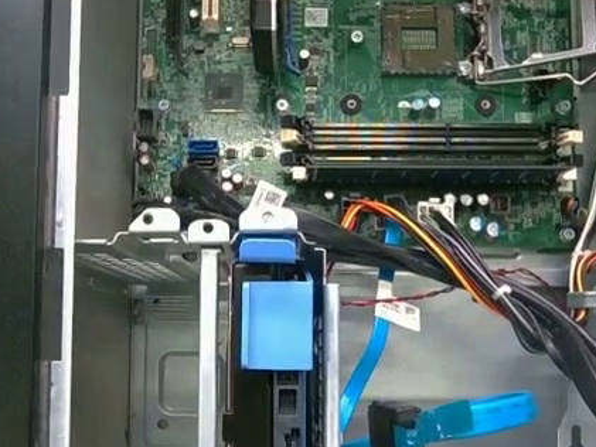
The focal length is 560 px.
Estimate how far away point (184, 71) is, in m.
0.314
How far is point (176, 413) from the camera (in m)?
0.319
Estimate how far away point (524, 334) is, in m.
0.250
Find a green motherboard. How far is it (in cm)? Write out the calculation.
Position in the image: (361, 12)
Edge pixels: (139, 94), (575, 102)
Size in pixels = √((575 − 139)² + (102 − 94)²) = 436 px
Real size ≈ 24.4 cm
Distance = focal length × real size ÷ size in pixels = 560 × 24.4 ÷ 436 = 31.3 cm
